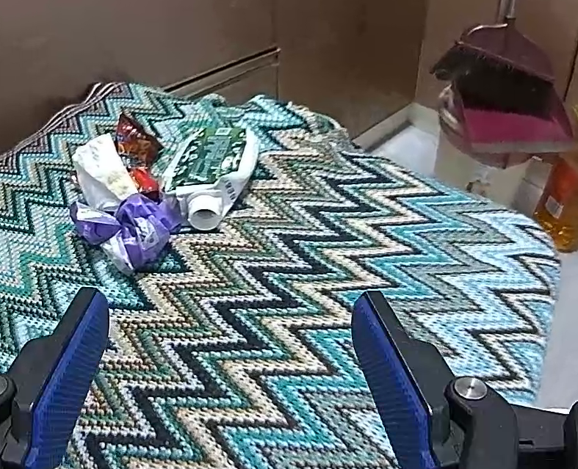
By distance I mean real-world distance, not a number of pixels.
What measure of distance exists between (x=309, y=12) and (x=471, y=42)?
0.335 metres

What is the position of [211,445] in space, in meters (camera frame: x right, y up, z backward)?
(-0.042, -0.125, -0.244)

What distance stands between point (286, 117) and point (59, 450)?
425mm

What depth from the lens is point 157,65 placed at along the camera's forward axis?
0.620 meters

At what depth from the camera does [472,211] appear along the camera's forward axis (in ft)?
1.272

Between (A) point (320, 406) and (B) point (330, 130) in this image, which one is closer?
(A) point (320, 406)

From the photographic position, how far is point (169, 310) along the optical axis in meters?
0.314

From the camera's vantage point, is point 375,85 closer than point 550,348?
No

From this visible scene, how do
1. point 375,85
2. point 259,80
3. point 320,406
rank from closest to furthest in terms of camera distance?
point 320,406 < point 259,80 < point 375,85

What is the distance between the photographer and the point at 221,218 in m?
0.374

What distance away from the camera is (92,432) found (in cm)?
24.2

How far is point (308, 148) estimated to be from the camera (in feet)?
1.418

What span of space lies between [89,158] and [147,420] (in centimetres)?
23.3

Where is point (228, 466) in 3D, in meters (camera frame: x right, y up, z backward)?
(-0.031, -0.135, -0.236)

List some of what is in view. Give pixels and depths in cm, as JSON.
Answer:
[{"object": "zigzag cloth", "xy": [257, 341], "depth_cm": 29.8}, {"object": "purple wrapper", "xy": [132, 227], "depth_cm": 32.4}, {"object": "red snack packet", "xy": [139, 139], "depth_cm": 40.5}, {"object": "cap", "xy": [204, 212], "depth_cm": 36.0}, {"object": "white crumpled wrapper", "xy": [103, 172], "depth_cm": 36.7}]

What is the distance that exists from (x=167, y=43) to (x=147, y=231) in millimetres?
409

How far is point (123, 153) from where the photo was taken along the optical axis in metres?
0.378

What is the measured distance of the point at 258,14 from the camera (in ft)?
2.329
